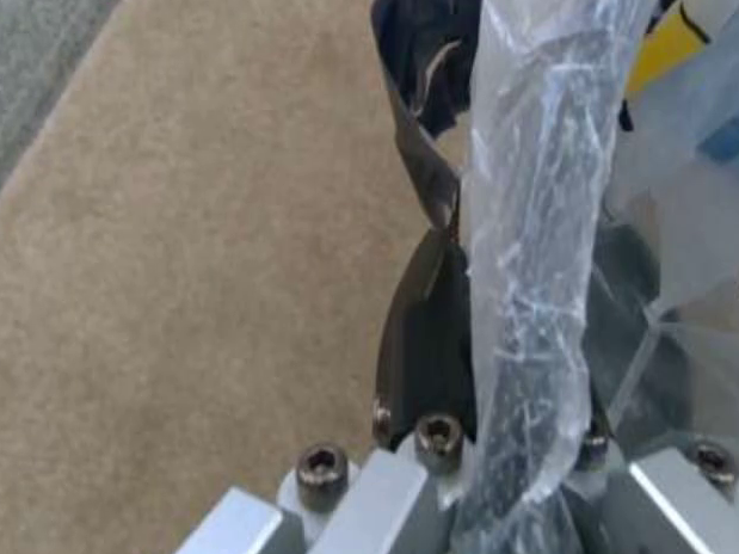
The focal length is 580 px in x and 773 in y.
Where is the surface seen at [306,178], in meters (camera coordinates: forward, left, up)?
(0.455, 0.047, 0.057)

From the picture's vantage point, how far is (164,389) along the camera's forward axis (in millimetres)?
406

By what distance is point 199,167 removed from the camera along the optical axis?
1.527 feet

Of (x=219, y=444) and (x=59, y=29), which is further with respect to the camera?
(x=59, y=29)

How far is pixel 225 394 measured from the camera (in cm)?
40.1

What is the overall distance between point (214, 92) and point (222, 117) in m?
0.021

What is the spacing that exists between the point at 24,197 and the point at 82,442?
0.162 m

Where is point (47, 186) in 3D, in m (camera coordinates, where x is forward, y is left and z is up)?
(0.468, 0.246, 0.052)

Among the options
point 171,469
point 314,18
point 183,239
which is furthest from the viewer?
point 314,18

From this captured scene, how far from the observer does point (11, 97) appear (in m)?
0.507

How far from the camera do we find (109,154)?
0.475 m

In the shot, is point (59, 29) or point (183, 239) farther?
point (59, 29)

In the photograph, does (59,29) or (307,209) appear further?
(59,29)

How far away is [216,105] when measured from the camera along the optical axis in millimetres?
484

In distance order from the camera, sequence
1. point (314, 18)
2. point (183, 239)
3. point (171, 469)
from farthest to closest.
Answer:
point (314, 18), point (183, 239), point (171, 469)

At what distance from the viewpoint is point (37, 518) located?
15.06 inches

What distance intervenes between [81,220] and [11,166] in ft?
0.263

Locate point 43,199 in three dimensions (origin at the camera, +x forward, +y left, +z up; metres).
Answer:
(0.464, 0.247, 0.044)

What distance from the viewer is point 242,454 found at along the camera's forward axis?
0.386 m

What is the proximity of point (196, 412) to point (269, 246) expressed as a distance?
102mm

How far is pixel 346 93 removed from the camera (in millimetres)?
479

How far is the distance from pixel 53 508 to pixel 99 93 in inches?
9.84

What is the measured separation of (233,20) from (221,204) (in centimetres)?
13.8
